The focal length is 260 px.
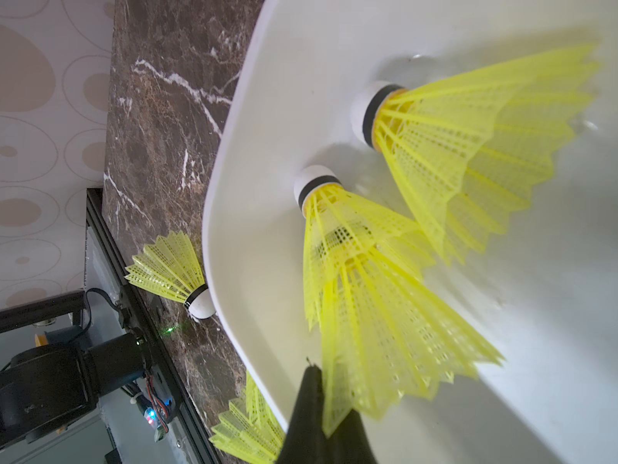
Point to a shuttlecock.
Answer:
(377, 321)

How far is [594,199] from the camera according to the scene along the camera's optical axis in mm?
85

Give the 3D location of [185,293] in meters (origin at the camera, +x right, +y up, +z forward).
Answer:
(-0.115, -0.054, 0.252)

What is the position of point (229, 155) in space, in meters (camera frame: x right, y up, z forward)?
(-0.035, 0.032, 0.118)

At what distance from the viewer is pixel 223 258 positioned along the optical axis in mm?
140

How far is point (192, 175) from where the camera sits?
26.8 centimetres

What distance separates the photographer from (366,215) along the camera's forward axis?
0.350ft

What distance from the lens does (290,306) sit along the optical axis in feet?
0.489

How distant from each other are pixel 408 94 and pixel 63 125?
560mm

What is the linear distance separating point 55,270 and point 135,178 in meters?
0.406

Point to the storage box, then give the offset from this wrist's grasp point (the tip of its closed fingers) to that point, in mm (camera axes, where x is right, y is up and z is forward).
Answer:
(245, 161), offset (-36, 81, 29)

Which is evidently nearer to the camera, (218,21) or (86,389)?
(218,21)

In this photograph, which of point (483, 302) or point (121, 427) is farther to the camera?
point (121, 427)

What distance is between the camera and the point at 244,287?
5.64 inches

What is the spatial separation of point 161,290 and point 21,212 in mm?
435

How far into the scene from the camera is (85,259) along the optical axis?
61.8 cm

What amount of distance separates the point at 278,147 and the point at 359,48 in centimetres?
5.4

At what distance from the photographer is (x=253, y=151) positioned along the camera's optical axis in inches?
4.84

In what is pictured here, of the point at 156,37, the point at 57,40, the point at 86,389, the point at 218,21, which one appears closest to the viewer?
the point at 218,21
